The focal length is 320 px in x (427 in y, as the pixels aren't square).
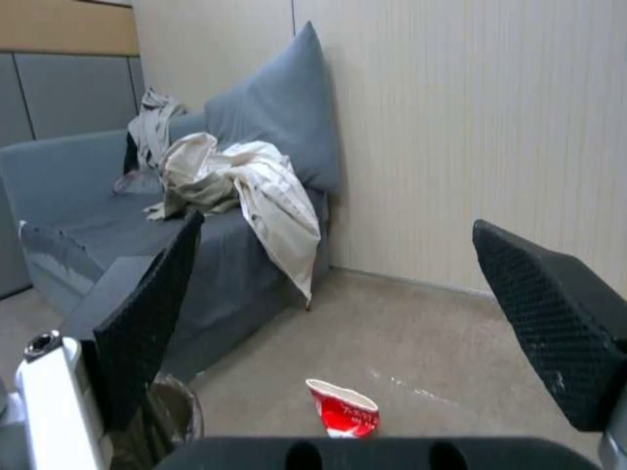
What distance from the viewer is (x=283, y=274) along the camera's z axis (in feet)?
3.304

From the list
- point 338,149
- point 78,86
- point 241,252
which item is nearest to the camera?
point 241,252

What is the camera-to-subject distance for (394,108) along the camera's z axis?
1034mm

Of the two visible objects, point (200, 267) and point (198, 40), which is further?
point (198, 40)

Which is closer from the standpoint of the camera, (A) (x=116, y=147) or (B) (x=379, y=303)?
(B) (x=379, y=303)

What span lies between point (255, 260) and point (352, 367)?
345mm

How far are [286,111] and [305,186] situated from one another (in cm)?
20.5

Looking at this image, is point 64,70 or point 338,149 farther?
point 64,70

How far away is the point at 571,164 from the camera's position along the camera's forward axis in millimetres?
799

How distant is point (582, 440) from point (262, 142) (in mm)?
1024

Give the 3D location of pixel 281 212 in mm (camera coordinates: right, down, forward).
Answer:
(-97, -55, 955)

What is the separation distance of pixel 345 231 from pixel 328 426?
2.214ft

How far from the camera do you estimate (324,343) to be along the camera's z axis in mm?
905

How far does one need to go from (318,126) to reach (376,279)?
1.526ft

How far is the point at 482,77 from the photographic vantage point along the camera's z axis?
34.39 inches

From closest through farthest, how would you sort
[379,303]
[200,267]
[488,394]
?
[488,394]
[200,267]
[379,303]

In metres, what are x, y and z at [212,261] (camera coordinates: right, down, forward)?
(-0.257, 0.047, 0.816)

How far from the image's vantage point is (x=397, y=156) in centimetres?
105.8

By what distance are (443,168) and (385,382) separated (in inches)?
20.86

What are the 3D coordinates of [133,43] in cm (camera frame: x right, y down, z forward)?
(-106.4, -86.1, 187.4)

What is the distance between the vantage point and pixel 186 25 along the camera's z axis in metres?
1.577

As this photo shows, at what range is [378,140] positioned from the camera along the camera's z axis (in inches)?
42.78

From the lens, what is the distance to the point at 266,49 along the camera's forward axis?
1.294m
